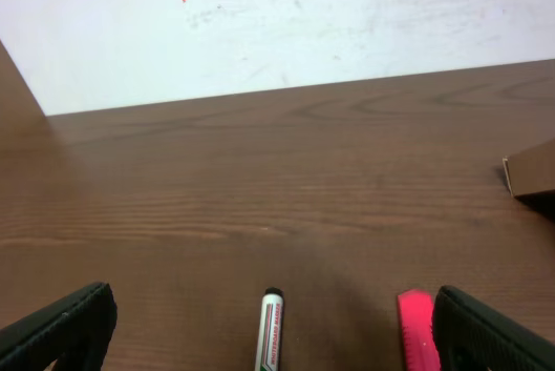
How far left or right should I steer the arm to line up with the white marker near 273,299? Tell me briefly. Best guess: 0.3 cm right.
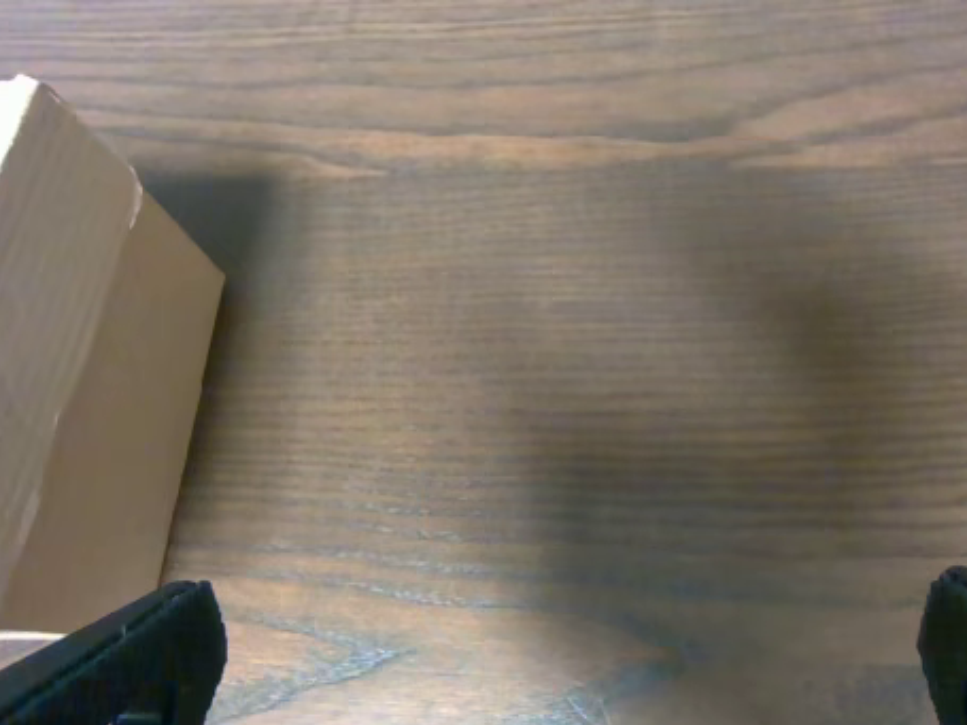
How far left or right should I steer the arm to line up with the box near 49,288? Tell me briefly. Best guess: 12.1 cm left.
